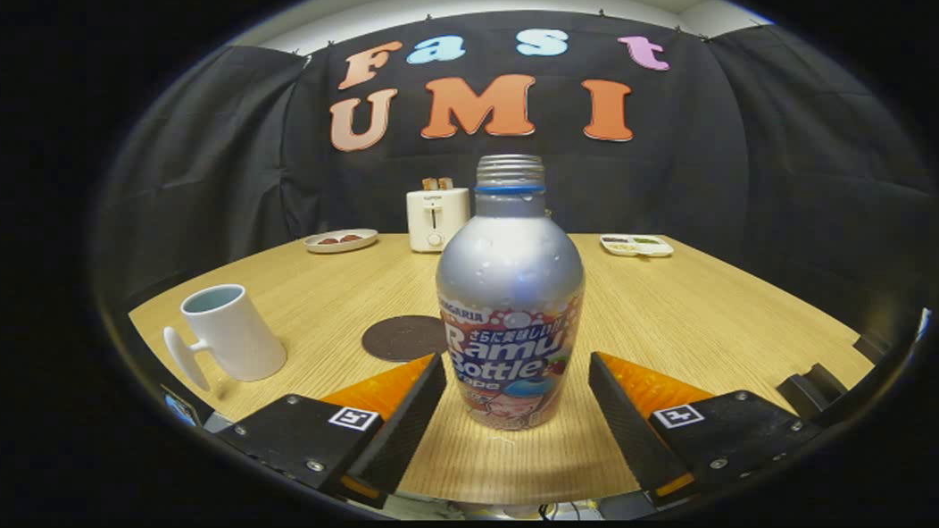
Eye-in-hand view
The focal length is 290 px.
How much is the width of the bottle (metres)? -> 0.06m
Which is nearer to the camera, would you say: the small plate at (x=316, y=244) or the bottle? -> the bottle
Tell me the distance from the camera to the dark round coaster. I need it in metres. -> 0.25m
